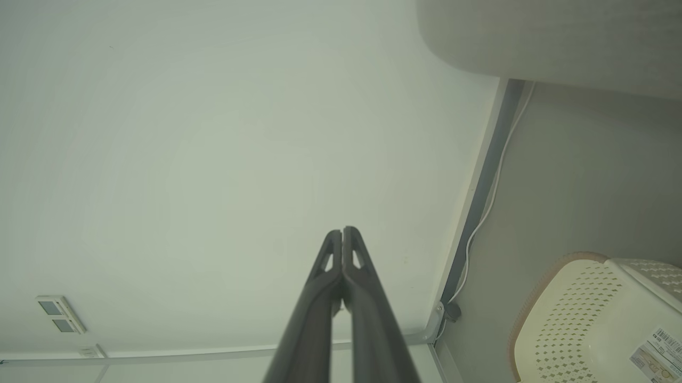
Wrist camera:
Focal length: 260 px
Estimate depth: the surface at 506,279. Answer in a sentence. Seen from the camera, the surface at 506,279 lies at a depth of 68.6cm.
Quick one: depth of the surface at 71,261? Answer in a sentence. From where the picture was taken, the surface at 71,261 is about 70.8cm away.
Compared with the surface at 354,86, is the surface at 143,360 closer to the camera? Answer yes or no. No.
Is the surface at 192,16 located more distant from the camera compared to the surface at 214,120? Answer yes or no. No.
